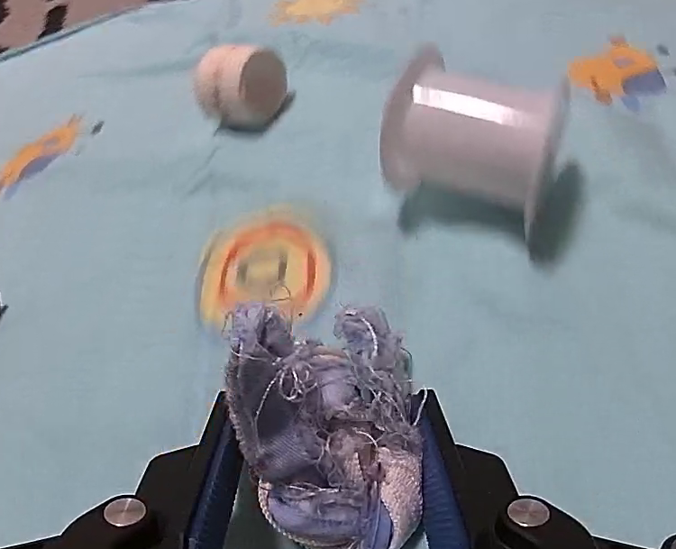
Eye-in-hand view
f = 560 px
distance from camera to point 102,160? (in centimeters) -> 23.4 cm from the camera.
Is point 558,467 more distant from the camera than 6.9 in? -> No.
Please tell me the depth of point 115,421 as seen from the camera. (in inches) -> Looks like 5.5 in.
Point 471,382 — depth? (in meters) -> Around 0.131 m.
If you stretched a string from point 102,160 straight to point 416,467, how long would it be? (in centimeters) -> Looks like 20.0 cm.
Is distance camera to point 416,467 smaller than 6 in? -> Yes.
